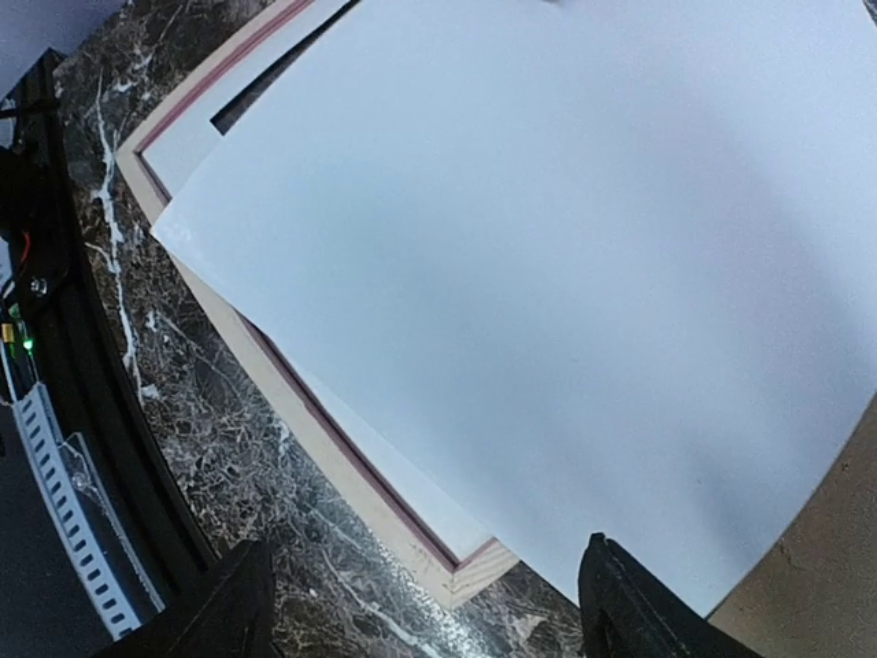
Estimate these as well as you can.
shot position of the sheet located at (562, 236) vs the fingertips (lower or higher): higher
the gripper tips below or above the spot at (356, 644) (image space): above
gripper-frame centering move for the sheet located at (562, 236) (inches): right: 1.9; up: 1.9
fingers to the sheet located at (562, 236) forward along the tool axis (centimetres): 9.8
